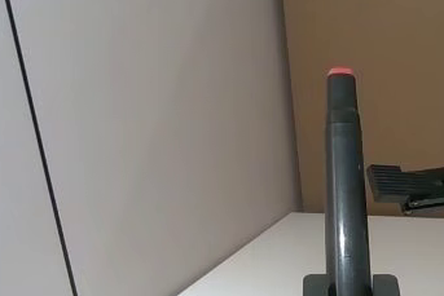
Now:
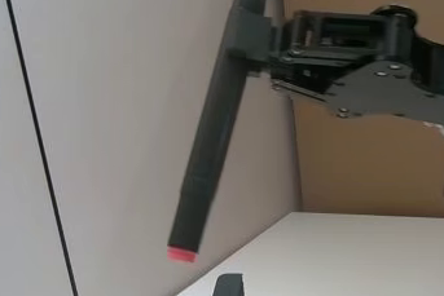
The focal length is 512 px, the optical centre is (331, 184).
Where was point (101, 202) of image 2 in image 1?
[101, 203]
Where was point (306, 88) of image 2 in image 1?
moved
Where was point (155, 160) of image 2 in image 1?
[155, 162]
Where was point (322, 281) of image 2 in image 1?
hidden
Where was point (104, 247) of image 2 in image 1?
[103, 248]
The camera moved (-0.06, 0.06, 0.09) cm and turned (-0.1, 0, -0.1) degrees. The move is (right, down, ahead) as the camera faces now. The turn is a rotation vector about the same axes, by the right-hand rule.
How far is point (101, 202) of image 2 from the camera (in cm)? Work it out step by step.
Same point in image 1: (101, 203)
Lens distortion: small
Corrected for the turn = (101, 203) rotated by (0.1, 0, 0.1) degrees = (101, 202)
Disparity in x = 101 - 101 = 0 px, too small to triangulate
Depth by eye ~ 49.5 cm
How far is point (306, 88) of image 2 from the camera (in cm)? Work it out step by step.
Same point in image 1: it moved, so can't triangulate
Depth by eye ~ 25.8 cm
